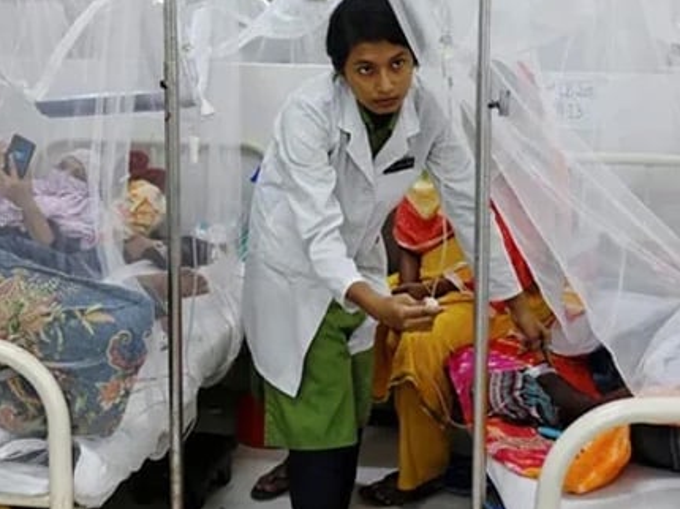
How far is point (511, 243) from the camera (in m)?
2.326
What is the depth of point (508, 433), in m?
1.951
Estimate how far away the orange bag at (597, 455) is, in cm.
161.0
